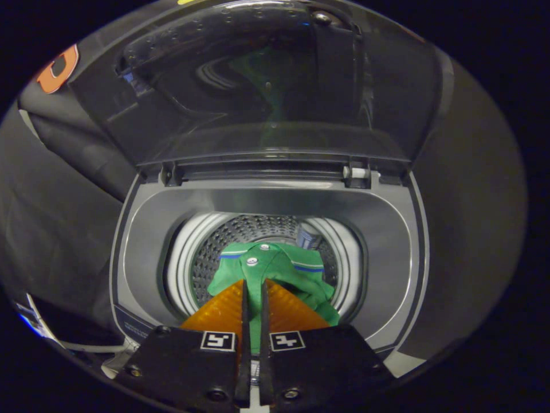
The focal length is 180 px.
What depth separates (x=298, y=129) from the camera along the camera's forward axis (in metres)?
0.172

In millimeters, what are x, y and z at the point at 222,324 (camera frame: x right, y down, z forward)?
(-27, 74, 78)

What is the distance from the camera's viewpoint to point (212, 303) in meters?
0.101

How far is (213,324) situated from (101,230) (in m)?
1.073

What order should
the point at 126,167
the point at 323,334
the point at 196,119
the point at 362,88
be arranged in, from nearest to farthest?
the point at 323,334 → the point at 362,88 → the point at 196,119 → the point at 126,167

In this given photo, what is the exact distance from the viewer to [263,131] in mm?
177

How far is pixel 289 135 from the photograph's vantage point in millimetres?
178

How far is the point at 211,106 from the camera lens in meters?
0.152

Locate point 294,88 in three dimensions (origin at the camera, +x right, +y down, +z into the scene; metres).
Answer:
(0.020, -0.121, 0.132)

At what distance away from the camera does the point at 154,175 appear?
21.4cm

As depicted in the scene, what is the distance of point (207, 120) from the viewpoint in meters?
0.167

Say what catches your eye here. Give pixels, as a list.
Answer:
- top-loading washing machine (143, 241)
- green garment (281, 269)

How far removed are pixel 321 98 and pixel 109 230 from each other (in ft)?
3.803

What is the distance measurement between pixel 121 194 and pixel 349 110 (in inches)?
41.62

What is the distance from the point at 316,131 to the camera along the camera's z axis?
172 mm

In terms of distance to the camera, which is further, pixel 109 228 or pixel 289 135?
pixel 109 228

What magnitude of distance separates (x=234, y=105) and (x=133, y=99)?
0.126m

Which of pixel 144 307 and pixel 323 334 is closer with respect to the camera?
pixel 323 334
